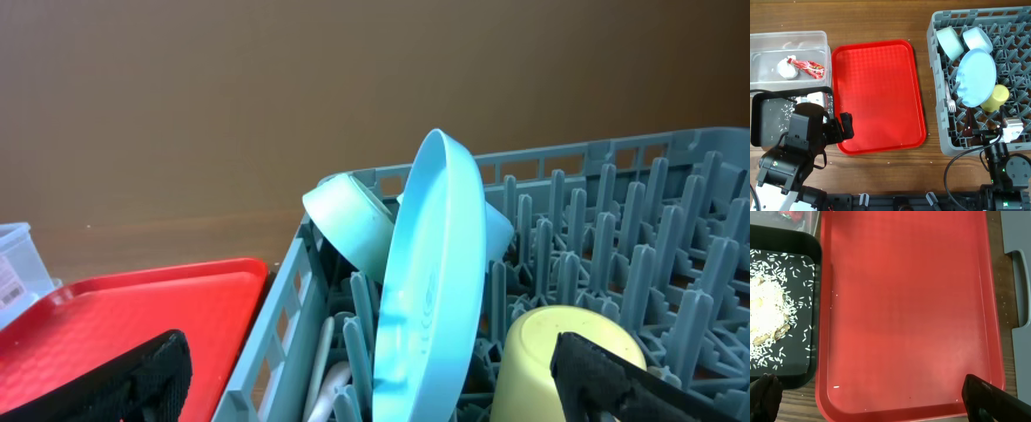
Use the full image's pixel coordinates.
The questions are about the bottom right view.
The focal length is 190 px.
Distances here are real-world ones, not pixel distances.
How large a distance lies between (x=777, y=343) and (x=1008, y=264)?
438 millimetres

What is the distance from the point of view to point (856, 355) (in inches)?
10.33

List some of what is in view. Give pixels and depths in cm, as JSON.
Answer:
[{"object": "red serving tray", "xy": [907, 299], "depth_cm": 30.5}]

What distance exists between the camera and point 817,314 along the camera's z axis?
224mm

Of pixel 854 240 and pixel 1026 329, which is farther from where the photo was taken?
pixel 1026 329

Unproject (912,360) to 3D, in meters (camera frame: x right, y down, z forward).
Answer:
(0.032, 0.067, 0.291)

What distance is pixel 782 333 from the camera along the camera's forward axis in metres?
0.231

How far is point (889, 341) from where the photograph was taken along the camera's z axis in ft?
0.931

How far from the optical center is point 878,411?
26.2 cm

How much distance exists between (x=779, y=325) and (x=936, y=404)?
25.2 centimetres

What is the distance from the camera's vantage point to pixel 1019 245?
377mm

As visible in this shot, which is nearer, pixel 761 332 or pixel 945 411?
pixel 761 332

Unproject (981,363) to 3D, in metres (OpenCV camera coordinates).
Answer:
(0.152, 0.079, 0.335)

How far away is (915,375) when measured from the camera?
0.951ft

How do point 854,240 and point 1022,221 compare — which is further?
point 1022,221

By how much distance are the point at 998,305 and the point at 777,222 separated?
0.395 metres

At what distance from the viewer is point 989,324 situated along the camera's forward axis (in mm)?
349

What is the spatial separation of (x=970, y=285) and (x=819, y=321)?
0.892ft
